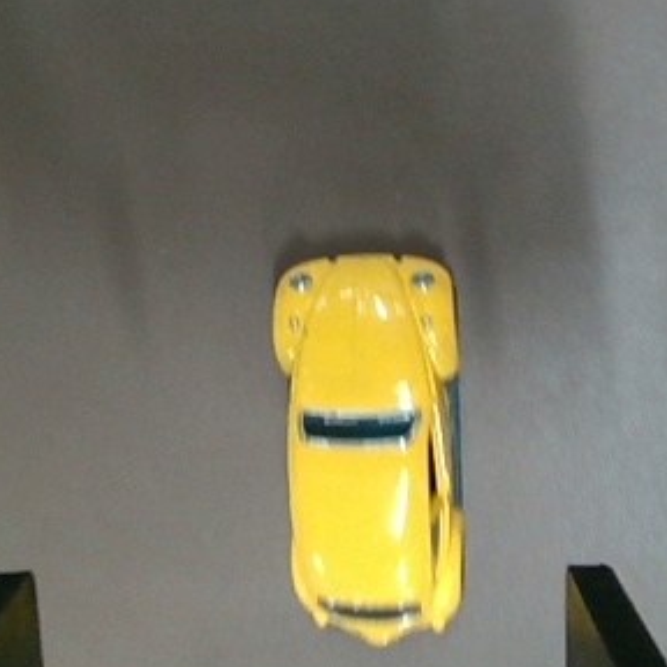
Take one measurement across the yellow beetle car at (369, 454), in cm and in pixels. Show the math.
True size ≈ 9.7 cm
Edges: (362, 255), (377, 643)
Apparent size = √((377 − 362)² + (643 − 255)²) = 388 px
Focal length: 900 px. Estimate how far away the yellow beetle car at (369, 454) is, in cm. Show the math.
Depth = focal length × true size / apparent size = 900 × 9.7 / 388 = 22.5 cm
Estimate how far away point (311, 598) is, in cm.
21.8
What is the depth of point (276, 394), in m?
0.245
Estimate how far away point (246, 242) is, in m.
0.239
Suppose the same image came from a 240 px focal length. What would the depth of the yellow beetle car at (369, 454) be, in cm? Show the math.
Depth = focal length × true size / apparent size = 240 × 9.7 / 388 = 6.0 cm
